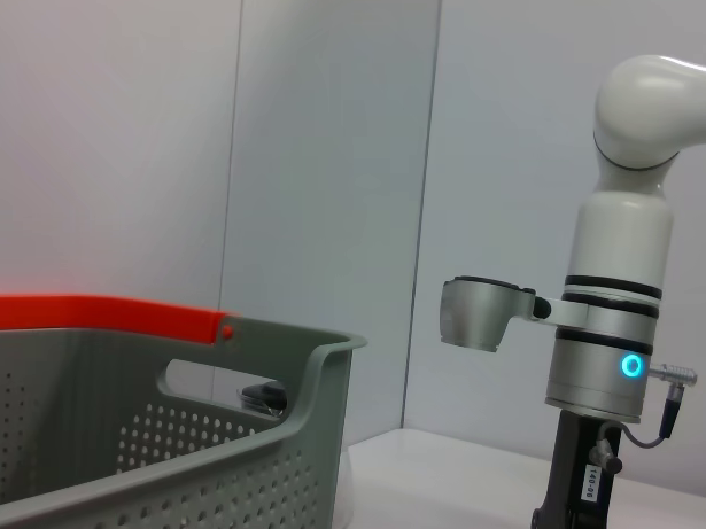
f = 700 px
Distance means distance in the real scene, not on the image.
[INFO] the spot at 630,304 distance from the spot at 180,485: 0.35 m
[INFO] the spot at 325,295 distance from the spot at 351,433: 0.19 m
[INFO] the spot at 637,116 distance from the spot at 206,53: 0.36 m
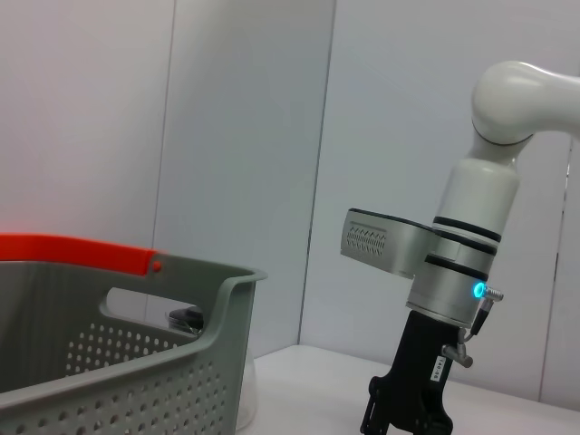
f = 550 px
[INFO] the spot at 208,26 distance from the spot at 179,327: 0.38 m
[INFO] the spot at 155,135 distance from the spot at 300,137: 0.34 m
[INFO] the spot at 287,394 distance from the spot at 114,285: 0.32 m
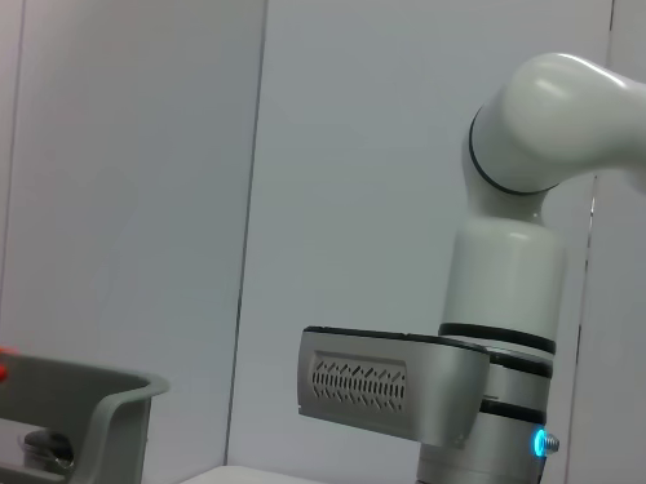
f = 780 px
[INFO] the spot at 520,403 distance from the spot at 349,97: 0.59 m
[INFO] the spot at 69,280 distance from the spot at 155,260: 0.13 m
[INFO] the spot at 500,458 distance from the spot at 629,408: 0.49 m
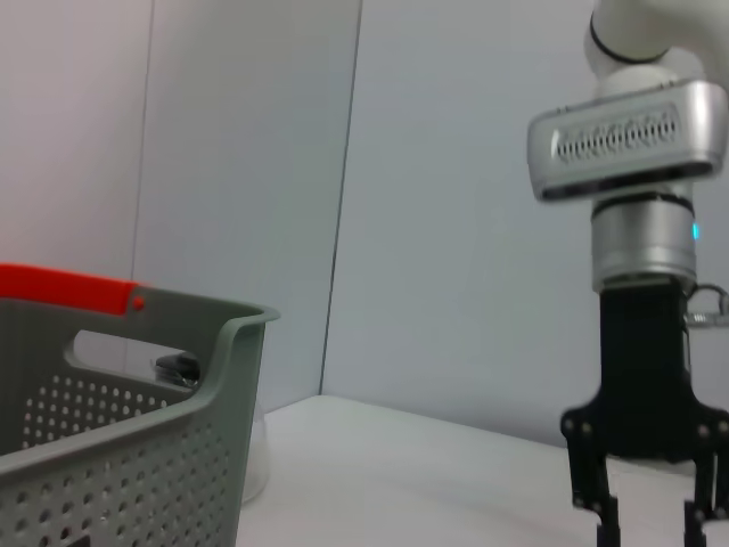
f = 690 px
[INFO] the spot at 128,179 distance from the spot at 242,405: 0.32 m
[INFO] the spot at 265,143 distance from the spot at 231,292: 0.18 m
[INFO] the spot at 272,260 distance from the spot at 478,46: 0.39 m
